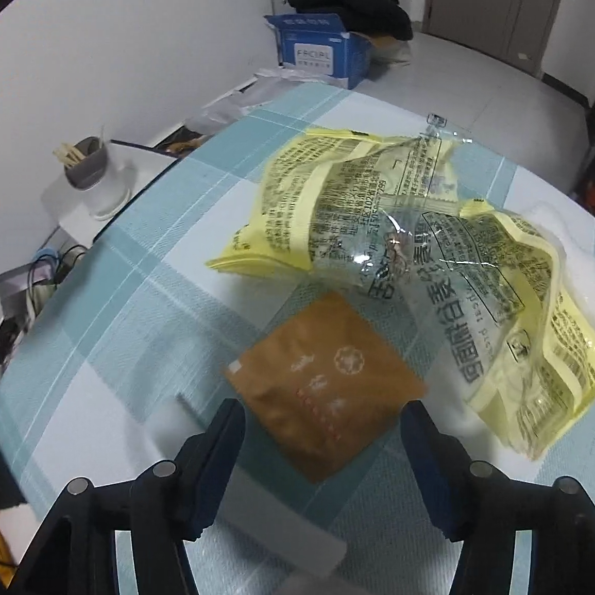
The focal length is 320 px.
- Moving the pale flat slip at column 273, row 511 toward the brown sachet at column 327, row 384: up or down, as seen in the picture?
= up
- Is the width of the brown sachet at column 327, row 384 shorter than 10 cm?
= Yep.
